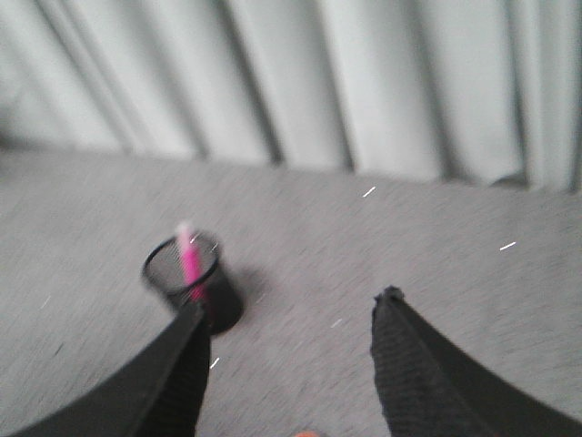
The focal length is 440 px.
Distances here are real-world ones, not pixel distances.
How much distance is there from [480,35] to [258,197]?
37.3 cm

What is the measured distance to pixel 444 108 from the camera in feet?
1.995

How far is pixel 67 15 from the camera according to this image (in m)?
0.735

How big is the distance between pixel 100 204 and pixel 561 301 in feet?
2.313

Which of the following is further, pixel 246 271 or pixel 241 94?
pixel 241 94

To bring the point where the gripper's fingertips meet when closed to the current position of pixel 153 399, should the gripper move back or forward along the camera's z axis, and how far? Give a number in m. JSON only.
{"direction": "back", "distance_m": 0.047}

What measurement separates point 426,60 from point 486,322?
324 mm

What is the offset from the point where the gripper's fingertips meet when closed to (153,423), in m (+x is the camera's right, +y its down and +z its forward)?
(-0.022, 0.001, -0.049)

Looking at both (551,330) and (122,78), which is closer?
(551,330)

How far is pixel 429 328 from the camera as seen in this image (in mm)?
93

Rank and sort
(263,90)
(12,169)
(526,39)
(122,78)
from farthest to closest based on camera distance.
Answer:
(12,169) → (122,78) → (263,90) → (526,39)

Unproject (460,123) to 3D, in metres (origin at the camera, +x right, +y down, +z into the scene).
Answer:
(0.230, -0.119, 0.621)

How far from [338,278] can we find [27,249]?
526mm

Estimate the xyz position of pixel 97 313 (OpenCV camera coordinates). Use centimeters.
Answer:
(-25.9, 13.8, 59.0)

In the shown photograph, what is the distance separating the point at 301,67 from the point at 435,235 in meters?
0.295

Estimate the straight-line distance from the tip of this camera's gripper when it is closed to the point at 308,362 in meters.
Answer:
0.369

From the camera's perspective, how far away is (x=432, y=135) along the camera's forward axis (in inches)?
24.32

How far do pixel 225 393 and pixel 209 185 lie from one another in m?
0.383

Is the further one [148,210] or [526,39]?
[148,210]

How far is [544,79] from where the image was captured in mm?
521

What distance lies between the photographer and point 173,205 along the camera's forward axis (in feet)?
2.417

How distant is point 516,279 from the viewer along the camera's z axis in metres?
0.483

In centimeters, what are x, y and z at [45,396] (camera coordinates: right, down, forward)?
(-28.2, 21.3, 51.0)

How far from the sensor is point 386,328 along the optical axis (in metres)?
0.100

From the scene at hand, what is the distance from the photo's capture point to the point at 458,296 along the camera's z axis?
482 mm

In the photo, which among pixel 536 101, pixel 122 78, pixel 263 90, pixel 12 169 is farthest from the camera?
pixel 12 169

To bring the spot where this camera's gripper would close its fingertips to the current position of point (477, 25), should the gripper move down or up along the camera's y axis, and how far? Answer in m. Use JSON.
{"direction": "up", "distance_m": 0.246}
